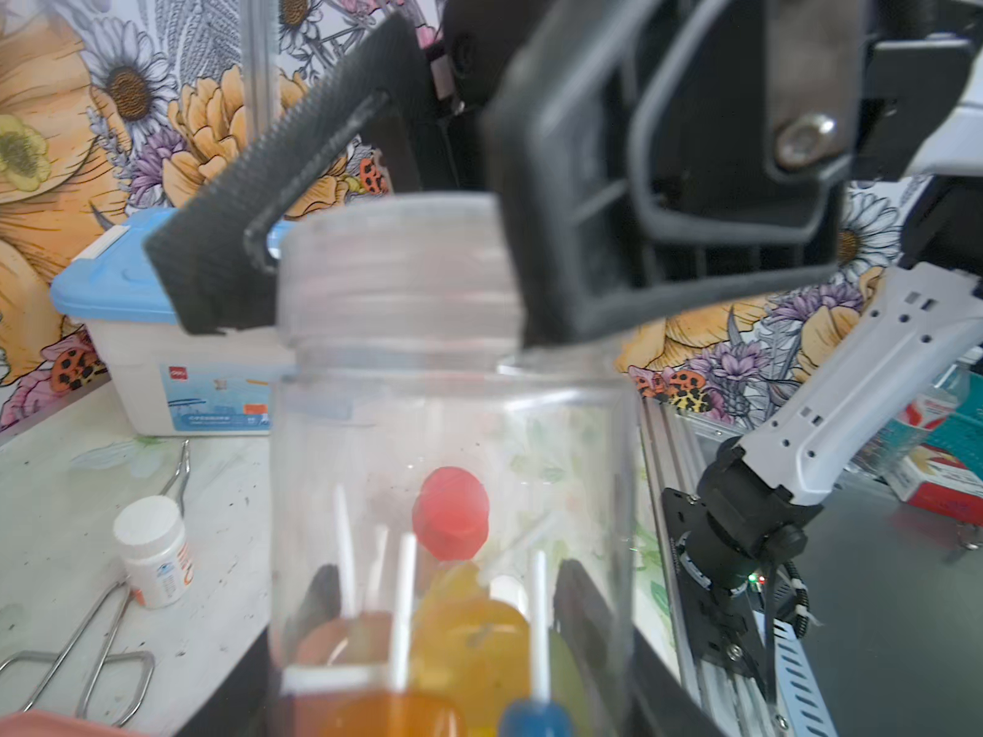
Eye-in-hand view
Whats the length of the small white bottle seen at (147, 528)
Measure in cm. around 9.0 centimetres
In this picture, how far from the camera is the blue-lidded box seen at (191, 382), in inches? around 17.4 inches
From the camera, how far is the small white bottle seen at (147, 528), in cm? around 31.5 centimetres
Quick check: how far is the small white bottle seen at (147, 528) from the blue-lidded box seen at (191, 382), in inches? around 6.5 inches
